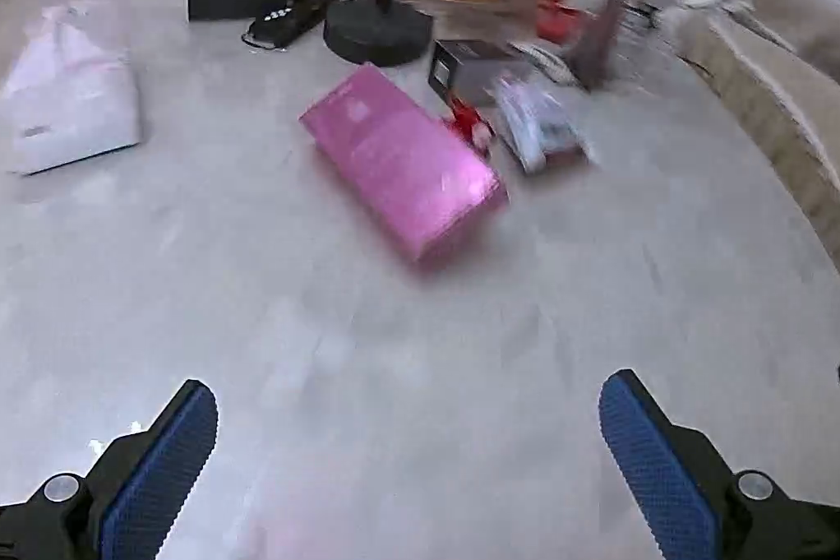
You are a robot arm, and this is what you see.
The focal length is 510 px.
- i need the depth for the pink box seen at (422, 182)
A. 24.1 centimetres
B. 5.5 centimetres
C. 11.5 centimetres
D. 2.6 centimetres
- A
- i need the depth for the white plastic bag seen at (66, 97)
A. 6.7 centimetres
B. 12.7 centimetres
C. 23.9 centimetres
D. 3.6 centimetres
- C
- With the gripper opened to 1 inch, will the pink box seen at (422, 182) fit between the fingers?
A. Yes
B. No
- B
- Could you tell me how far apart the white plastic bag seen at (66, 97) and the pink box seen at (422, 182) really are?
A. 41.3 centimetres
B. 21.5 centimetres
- B
